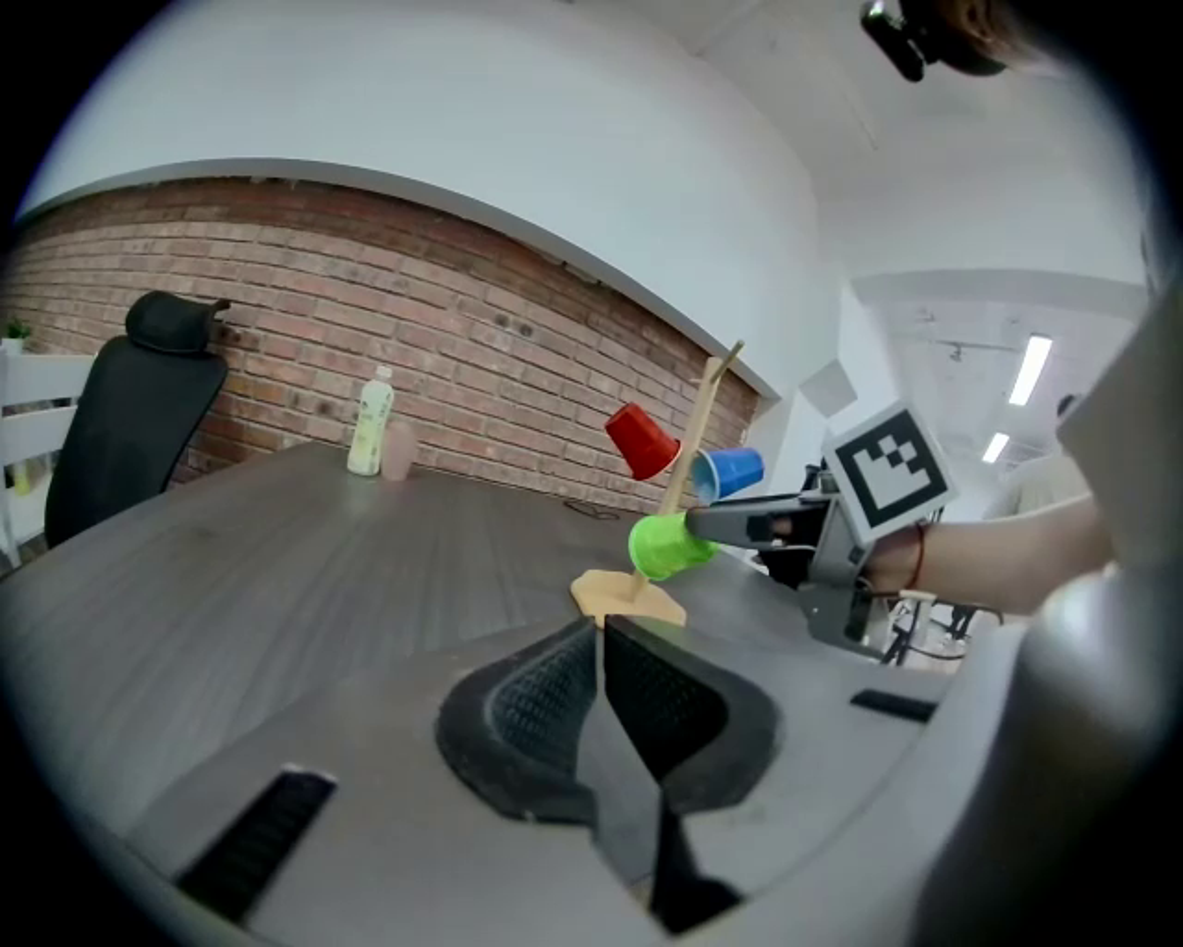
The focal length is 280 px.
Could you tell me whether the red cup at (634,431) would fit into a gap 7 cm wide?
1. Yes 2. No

1

